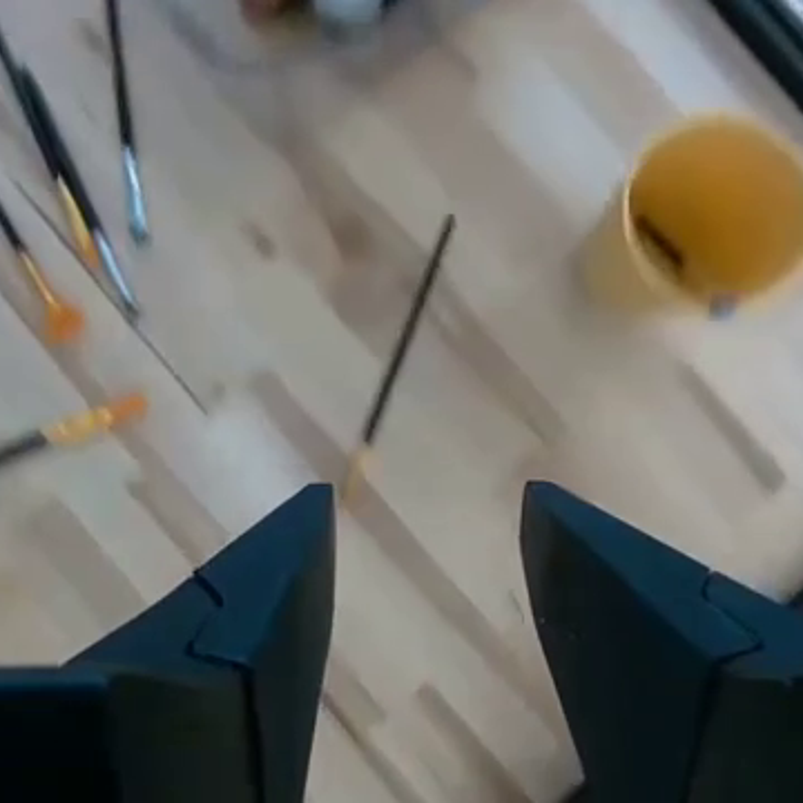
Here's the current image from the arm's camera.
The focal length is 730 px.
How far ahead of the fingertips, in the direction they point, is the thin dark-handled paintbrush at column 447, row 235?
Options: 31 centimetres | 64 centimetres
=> 31 centimetres
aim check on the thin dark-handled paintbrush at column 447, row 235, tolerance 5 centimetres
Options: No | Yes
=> Yes
